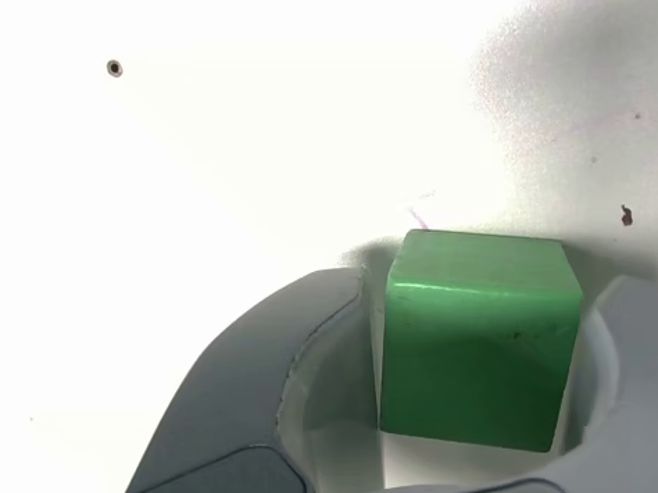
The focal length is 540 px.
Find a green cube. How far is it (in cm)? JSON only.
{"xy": [482, 307], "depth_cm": 10.9}
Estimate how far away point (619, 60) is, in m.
0.121
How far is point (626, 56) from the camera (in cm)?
12.1
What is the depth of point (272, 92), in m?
0.139
